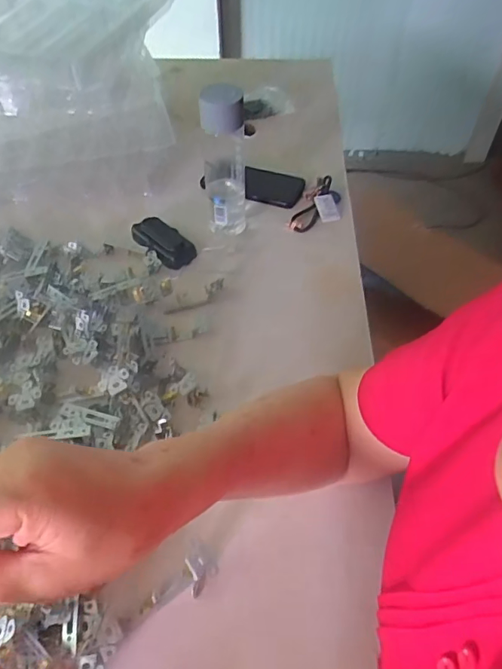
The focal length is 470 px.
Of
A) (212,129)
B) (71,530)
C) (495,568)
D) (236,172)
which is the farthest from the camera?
(236,172)

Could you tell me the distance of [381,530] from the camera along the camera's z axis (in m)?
0.44

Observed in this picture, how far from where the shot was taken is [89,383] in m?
0.56

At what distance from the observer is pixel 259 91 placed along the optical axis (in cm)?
99.6

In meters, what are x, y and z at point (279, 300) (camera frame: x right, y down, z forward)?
(0.038, -0.047, 0.638)

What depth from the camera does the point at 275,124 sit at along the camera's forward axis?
94.9cm

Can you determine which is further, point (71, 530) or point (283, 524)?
point (283, 524)

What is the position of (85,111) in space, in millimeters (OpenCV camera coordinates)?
(-236, -318, 667)

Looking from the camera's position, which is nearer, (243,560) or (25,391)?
(243,560)

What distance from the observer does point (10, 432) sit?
51.6 cm

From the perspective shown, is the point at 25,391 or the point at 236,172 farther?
the point at 236,172

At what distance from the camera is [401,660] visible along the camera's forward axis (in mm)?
286

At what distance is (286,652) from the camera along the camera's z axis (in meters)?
0.40

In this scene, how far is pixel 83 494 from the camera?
22.2 cm

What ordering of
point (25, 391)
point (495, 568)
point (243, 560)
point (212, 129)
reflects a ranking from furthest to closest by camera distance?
point (212, 129)
point (25, 391)
point (243, 560)
point (495, 568)

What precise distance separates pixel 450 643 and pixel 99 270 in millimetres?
568

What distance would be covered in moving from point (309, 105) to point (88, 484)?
3.284ft

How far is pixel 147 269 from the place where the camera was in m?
0.67

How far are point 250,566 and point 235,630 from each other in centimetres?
5.1

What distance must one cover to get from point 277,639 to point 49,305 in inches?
17.24

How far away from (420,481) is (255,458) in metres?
0.12

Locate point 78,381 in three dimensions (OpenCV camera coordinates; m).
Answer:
(-0.205, 0.056, 0.555)

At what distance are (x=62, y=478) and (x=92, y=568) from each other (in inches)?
1.81
